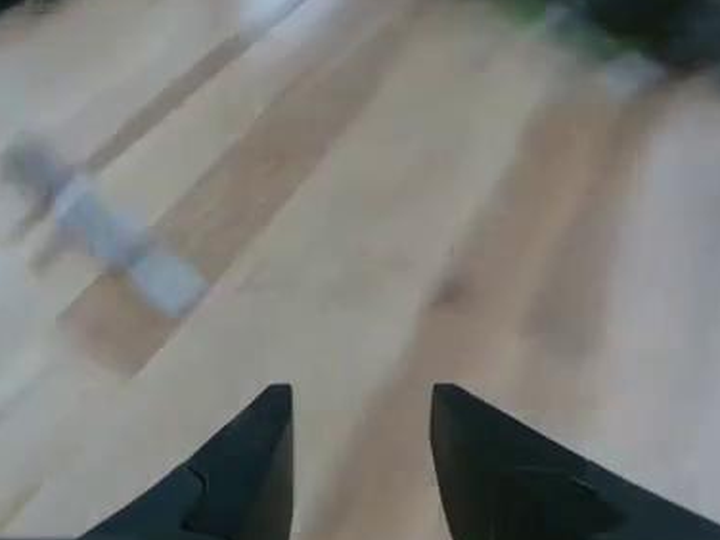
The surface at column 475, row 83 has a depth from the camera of 422 millimetres.
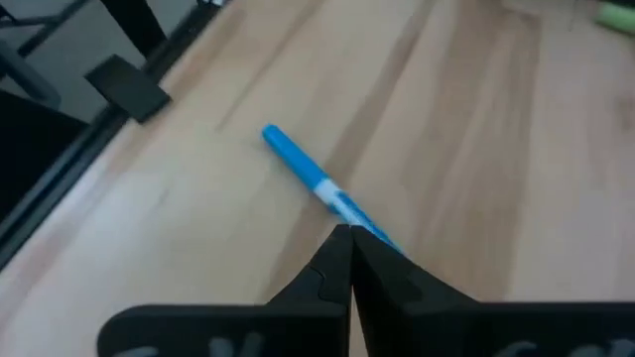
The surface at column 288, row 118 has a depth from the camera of 192 millimetres.
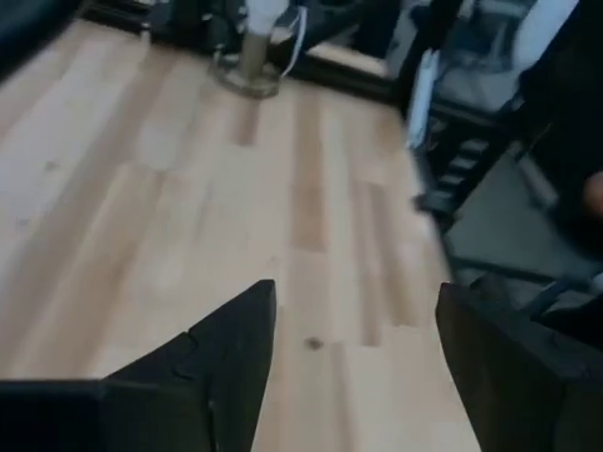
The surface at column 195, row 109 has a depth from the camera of 534 millimetres.
